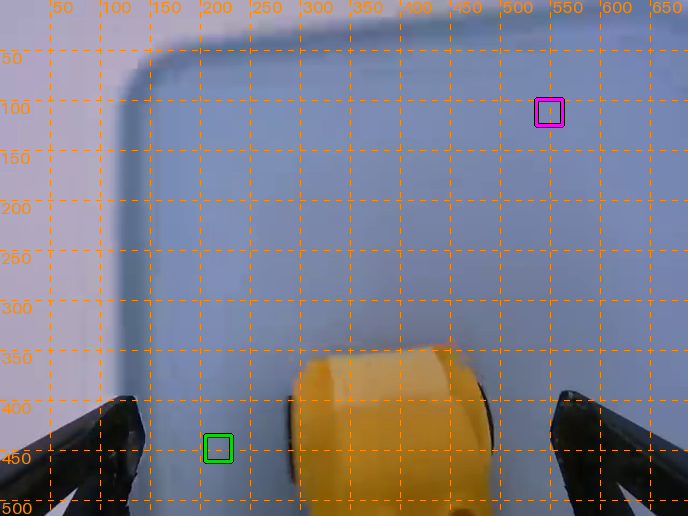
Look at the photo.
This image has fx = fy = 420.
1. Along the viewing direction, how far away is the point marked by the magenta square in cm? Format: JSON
{"answer_cm": 17.6}
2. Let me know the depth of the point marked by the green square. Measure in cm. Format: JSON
{"answer_cm": 13.7}
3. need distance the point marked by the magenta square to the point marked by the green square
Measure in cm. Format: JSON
{"answer_cm": 18.2}
